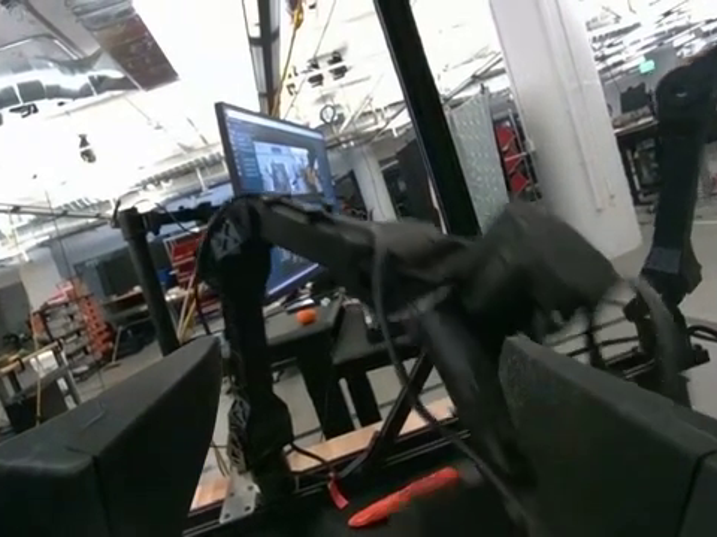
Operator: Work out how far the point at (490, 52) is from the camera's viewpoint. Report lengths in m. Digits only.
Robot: 4.76
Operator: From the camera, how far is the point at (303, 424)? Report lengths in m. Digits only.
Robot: 1.06
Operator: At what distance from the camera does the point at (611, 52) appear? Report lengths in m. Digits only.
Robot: 4.60
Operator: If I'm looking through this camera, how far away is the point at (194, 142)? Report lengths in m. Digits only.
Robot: 4.57
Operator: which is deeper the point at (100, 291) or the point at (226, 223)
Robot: point at (100, 291)
